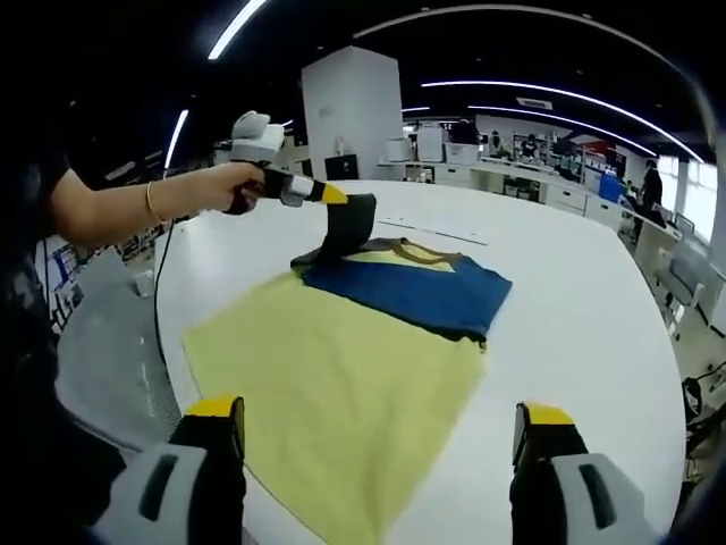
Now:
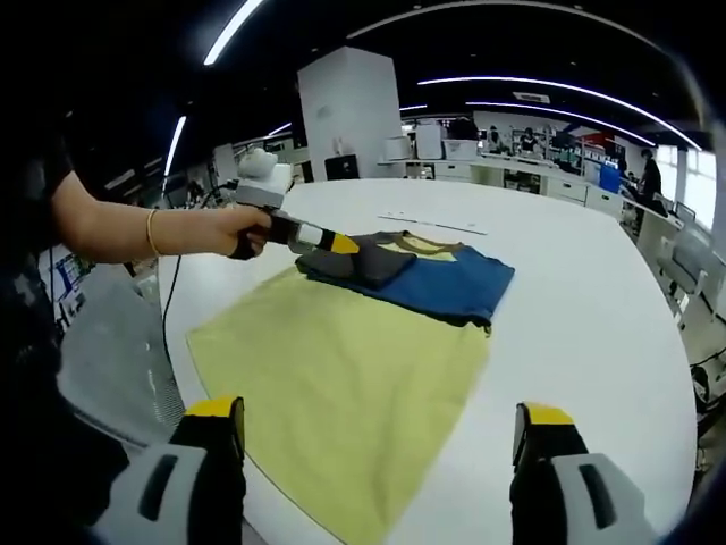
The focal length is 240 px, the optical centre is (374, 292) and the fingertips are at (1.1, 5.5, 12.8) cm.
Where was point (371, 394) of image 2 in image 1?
[365, 405]
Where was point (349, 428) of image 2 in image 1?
[343, 438]
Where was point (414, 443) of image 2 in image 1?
[407, 456]
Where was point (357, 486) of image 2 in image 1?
[349, 494]
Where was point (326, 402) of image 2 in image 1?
[320, 411]
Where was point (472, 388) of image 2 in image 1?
[465, 405]
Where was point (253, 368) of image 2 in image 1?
[249, 372]
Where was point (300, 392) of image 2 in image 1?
[294, 399]
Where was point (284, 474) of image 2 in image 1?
[276, 479]
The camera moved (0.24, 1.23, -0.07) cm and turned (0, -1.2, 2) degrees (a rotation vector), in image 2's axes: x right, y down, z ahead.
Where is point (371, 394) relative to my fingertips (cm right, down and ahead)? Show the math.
In image 1: (365, 405)
Lens distortion: too large to triangulate
Depth ≈ 19.8 cm
Right of the camera ≈ -0.3 cm
Down from the camera ≈ 9.0 cm
From the fingertips = (right, down, depth) − fingertips = (-0.3, 9.0, 19.8) − (1.1, 5.5, 12.8) = (-1.4, 3.5, 7.0) cm
Between the fingers? no
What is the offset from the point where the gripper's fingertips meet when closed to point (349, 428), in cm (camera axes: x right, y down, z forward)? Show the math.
In image 1: (343, 438)
Lens distortion: too large to triangulate
Depth ≈ 17.2 cm
Right of the camera ≈ -2.0 cm
Down from the camera ≈ 11.1 cm
From the fingertips = (right, down, depth) − fingertips = (-2.0, 11.1, 17.2) − (1.1, 5.5, 12.8) = (-3.1, 5.6, 4.4) cm
Between the fingers? no
